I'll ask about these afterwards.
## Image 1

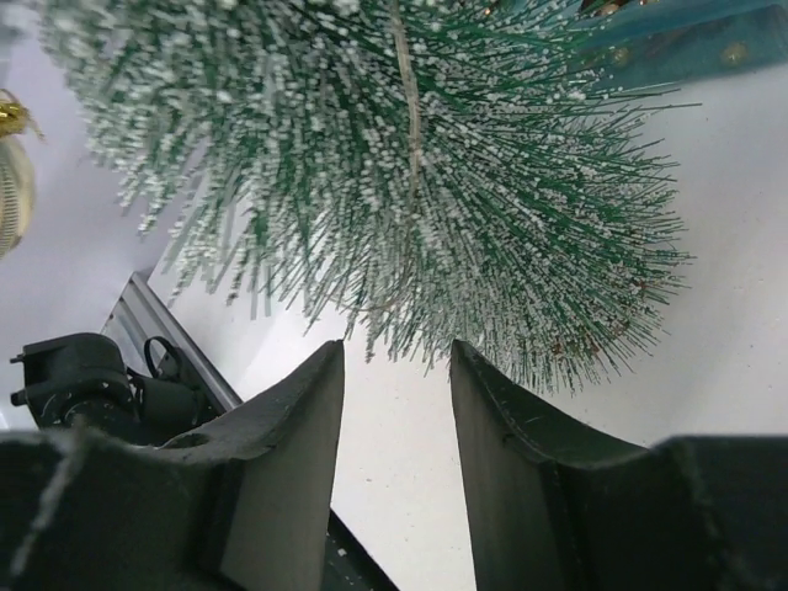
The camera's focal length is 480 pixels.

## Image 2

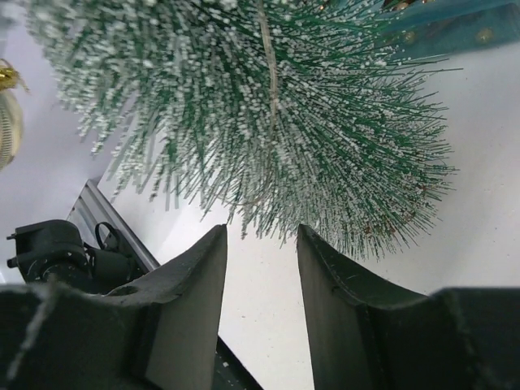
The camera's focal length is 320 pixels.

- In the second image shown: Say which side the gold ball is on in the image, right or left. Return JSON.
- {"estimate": "right"}
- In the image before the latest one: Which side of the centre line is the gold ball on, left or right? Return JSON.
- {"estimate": "right"}
